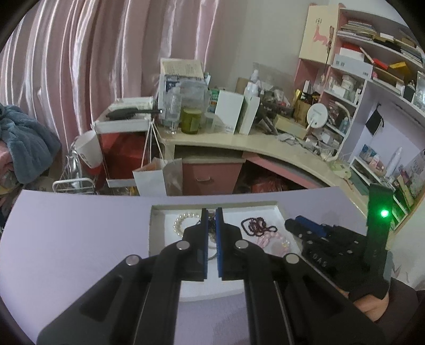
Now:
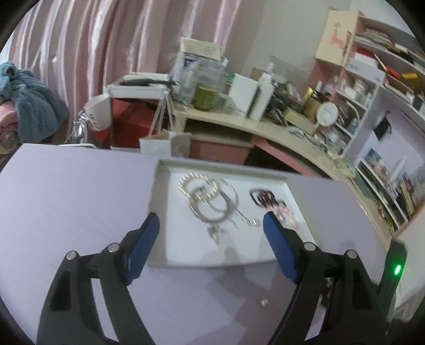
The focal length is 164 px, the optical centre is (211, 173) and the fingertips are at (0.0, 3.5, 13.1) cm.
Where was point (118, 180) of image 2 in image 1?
[117, 227]
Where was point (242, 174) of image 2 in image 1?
[232, 206]
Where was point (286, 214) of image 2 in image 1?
[277, 239]
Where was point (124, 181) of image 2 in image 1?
[123, 228]
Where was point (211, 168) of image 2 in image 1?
[201, 205]
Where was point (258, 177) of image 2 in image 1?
[248, 205]
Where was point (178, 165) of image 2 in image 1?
[170, 207]
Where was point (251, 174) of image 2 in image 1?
[241, 204]
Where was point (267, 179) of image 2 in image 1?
[257, 206]
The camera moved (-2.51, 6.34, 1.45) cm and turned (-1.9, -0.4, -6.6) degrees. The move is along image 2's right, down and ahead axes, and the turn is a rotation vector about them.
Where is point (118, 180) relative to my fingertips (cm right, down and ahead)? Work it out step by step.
In image 1: (117, 227)
Lens distortion: too large to triangulate
Depth ≈ 25.9 cm
Right of the camera ≈ -16.7 cm
Down from the camera ≈ 1.2 cm
Offset = (right, down, depth) - fingertips = (-16.7, 1.2, 25.9) - (0.0, 3.5, 13.1) = (-16.7, -2.3, 12.8) cm
If I closed now, would that point be between the fingertips? no
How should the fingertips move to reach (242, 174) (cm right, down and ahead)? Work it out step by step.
In image 1: (232, 206)
Lens distortion: small
Corrected for the turn = (232, 206) rotated by (1.9, 0.4, 6.6) degrees = (229, 203)
Parallax in y = 203 - 174 = 29 px
Pixels from centre = 203 - 173 = 30 px
Depth = (focal length · move down - pixels from centre · move ahead) / parallax = (164 · 6.34 - 30 · 1.45) / 29 = (1039.76 - 43.5) / 29 = 996.26 / 29 = 34.4 cm
Right of the camera = (x - centre x) · depth / focal length = (242 - 211) · 34.4 / 164 = 6.5 cm
Down from the camera = (y - centre y) · depth / focal length = (174 - 173) · 34.4 / 164 = 0.2 cm
Offset = (right, down, depth) - fingertips = (6.5, 0.2, 34.4) - (0.0, 3.5, 13.1) = (6.5, -3.3, 21.3) cm
If I closed now, would that point be between the fingertips? no
